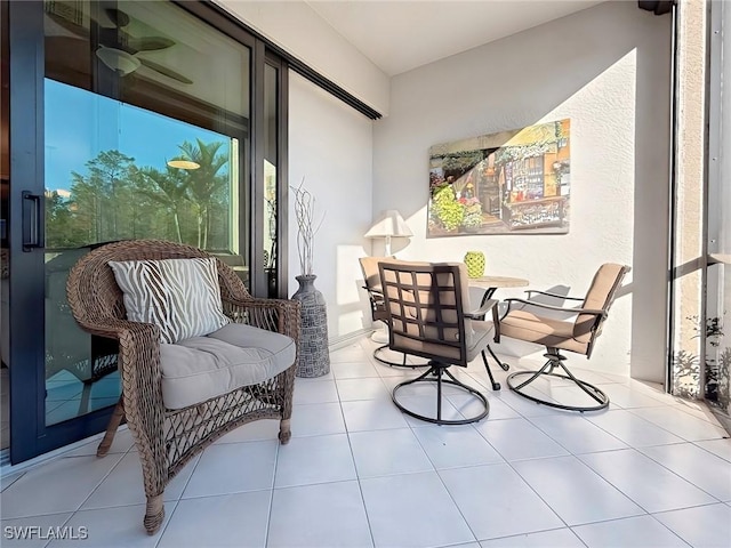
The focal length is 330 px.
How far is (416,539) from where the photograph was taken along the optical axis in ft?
3.61

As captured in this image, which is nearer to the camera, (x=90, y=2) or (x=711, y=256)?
(x=90, y=2)

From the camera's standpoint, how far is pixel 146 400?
111 cm

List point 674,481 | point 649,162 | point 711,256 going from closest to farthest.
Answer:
point 674,481
point 711,256
point 649,162

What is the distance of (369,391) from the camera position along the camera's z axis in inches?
90.5

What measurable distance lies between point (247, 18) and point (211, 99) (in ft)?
1.86

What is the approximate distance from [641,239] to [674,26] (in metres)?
1.45

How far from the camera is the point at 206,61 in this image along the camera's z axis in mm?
2141

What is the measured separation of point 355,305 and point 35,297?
2.61m

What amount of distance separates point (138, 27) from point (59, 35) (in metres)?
0.42

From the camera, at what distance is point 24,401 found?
143 cm

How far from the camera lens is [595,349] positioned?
105 inches

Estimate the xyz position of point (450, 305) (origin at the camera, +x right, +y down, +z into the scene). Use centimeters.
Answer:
(46, 17, 175)

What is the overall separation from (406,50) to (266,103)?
1671mm

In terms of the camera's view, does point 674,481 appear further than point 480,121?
No

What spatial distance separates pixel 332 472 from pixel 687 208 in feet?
8.92

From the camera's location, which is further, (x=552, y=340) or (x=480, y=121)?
(x=480, y=121)

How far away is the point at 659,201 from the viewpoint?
7.86 feet

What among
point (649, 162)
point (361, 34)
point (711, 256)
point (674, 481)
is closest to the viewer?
point (674, 481)

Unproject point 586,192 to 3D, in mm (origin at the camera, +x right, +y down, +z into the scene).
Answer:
(1801, -665, 2652)

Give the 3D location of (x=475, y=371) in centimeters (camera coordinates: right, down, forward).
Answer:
(92, 81, 271)

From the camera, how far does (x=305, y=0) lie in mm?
2561

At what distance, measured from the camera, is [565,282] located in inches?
109
